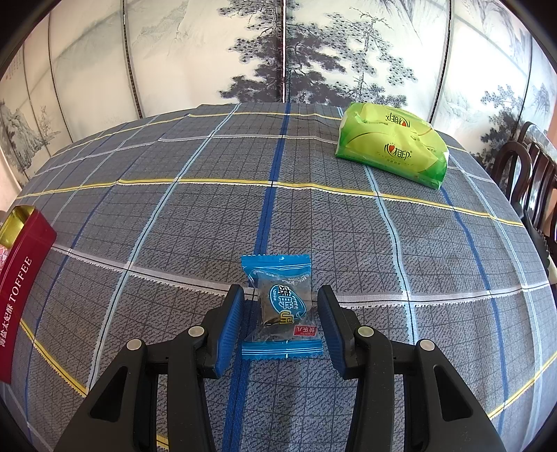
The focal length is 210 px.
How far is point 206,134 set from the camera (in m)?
0.281

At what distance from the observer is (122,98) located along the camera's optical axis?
0.473m

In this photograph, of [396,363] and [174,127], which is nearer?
[396,363]

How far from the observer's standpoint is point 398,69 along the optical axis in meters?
0.392

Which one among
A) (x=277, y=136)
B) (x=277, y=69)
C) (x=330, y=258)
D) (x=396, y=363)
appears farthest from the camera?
(x=277, y=69)

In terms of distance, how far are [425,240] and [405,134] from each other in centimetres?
12.1

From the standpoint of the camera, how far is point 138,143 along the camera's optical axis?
290mm

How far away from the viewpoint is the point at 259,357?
100mm

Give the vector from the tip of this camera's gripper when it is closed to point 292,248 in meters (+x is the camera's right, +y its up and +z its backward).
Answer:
(0.008, 0.027, -0.021)

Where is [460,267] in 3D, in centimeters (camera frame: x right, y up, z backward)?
(15.8, -2.8, -13.6)

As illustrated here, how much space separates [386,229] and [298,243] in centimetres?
7.7

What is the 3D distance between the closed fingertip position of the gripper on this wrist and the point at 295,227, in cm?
5.5

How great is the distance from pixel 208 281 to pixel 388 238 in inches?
5.48

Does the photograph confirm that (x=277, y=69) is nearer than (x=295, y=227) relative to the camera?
No

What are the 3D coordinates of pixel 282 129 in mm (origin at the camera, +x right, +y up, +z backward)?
(4, 154, -284)

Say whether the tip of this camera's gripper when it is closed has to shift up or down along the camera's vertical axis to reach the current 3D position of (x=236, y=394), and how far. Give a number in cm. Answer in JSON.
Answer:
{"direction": "down", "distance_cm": 4.7}

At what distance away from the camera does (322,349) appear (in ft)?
0.339

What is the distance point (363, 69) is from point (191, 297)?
0.629 meters

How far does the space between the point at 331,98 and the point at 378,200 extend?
1.507 feet

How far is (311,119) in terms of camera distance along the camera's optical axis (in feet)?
1.029

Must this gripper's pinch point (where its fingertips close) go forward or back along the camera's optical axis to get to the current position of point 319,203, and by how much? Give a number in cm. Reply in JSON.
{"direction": "forward", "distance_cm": 5.1}

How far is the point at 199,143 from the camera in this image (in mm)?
262

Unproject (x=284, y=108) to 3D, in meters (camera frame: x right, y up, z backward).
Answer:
(0.009, 0.244, -0.358)

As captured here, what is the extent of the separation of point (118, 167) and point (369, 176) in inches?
13.51

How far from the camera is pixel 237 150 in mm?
243

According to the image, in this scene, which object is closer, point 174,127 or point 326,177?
point 326,177

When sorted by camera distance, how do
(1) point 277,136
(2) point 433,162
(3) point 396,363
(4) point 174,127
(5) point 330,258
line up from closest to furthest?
(3) point 396,363 < (5) point 330,258 < (2) point 433,162 < (1) point 277,136 < (4) point 174,127
